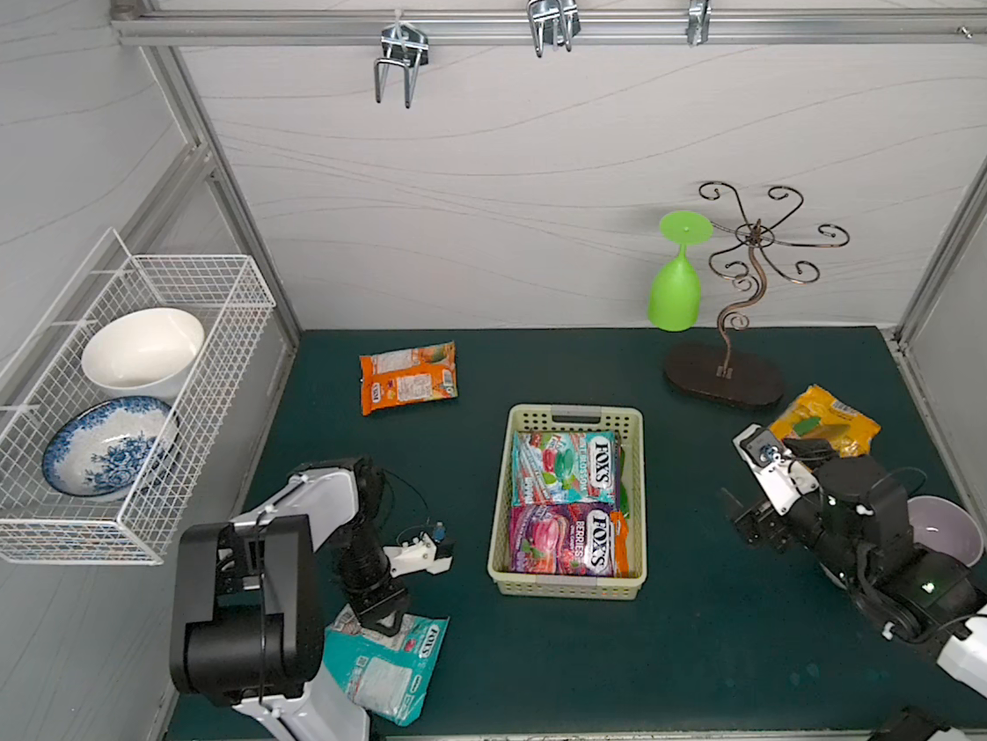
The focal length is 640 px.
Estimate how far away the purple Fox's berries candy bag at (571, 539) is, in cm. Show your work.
Edges: (571, 502), (571, 576)
True size ≈ 10.8 cm
Size in pixels = 576 − 502 = 74 px
Distance = focal length × true size / size in pixels = 640 × 10.8 / 74 = 93.4 cm
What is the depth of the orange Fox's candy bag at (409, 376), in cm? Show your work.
Edges: (360, 386), (458, 366)
True size ≈ 17.4 cm
Size in pixels = √((458 − 360)² + (386 − 366)²) = 100 px
Distance = focal length × true size / size in pixels = 640 × 17.4 / 100 = 111.4 cm
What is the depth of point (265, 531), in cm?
49.6
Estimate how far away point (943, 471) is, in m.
1.060
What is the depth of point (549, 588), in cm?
88.6
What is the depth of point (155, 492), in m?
0.594
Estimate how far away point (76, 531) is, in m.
0.557
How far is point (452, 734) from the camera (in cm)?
81.5
